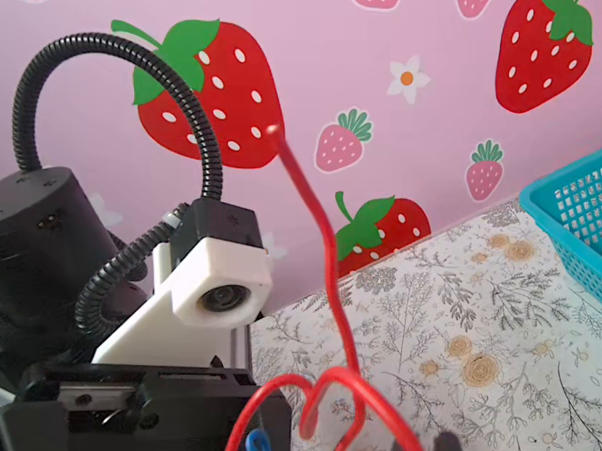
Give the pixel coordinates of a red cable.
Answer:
[336,287]

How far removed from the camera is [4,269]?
288mm

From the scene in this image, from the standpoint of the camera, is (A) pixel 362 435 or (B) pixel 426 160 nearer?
(A) pixel 362 435

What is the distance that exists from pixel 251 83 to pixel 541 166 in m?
0.47

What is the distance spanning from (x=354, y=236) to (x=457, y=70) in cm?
27.9

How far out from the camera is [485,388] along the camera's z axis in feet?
1.50

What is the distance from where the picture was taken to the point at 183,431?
254 mm

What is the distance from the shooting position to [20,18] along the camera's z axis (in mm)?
604

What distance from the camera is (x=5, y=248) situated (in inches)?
11.12

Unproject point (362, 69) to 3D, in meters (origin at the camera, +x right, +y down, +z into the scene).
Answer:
(0.087, -0.199, 0.651)

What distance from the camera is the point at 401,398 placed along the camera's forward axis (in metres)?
0.50

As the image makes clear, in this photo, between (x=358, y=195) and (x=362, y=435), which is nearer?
(x=362, y=435)

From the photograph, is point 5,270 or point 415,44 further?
point 415,44

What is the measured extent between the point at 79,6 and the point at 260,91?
0.666 feet

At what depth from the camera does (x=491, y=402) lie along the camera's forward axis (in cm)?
44.2

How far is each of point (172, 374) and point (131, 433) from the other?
0.03 m

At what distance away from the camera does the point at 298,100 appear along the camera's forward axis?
66.1cm

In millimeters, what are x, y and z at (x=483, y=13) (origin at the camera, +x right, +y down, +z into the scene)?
(256, -281, 631)
